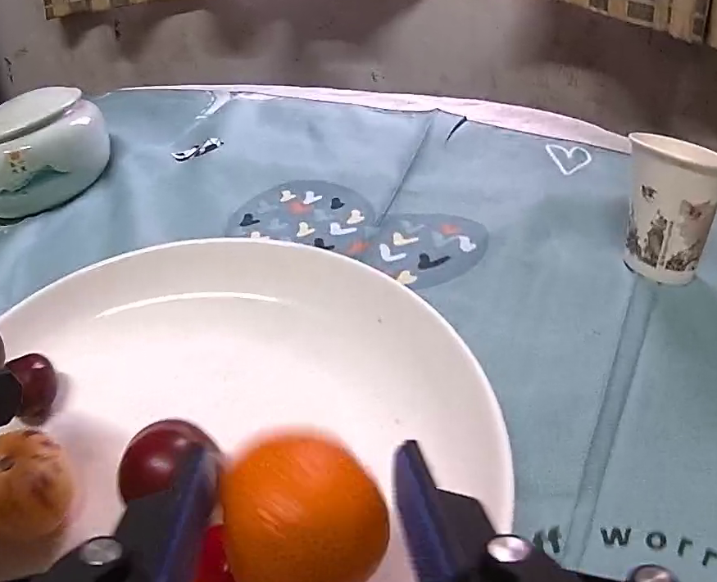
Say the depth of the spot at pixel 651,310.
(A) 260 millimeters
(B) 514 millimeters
(A)

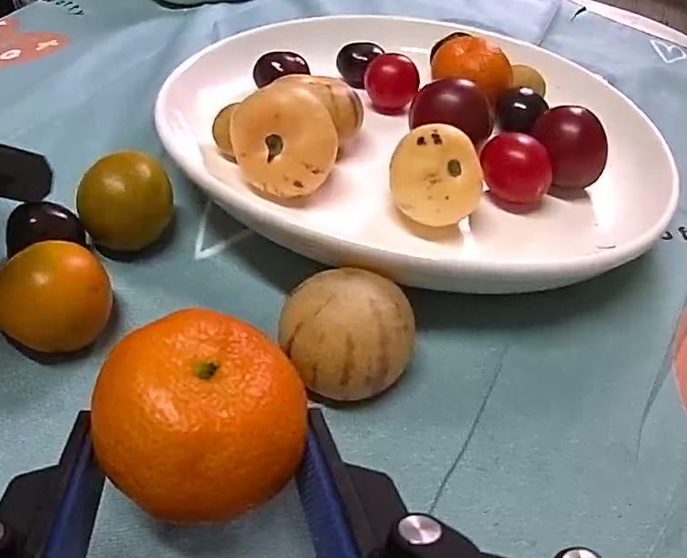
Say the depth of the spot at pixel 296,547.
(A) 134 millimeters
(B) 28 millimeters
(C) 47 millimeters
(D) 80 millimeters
(A)

